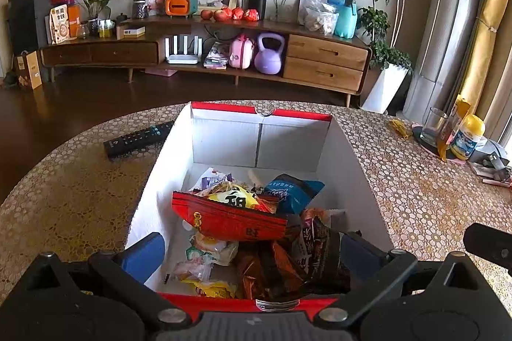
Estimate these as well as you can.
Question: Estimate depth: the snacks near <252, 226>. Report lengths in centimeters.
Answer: It's 23.3 centimeters away.

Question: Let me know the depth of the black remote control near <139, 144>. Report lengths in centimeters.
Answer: Close to 43.6 centimeters.

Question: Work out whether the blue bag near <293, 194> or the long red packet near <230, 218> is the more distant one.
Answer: That's the blue bag.

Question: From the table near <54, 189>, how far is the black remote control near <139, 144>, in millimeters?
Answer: Just about 164 millimeters.

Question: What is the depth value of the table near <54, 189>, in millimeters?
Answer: I'd estimate 345 millimeters.

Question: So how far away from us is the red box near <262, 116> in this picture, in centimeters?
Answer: The depth is 37.3 centimeters.

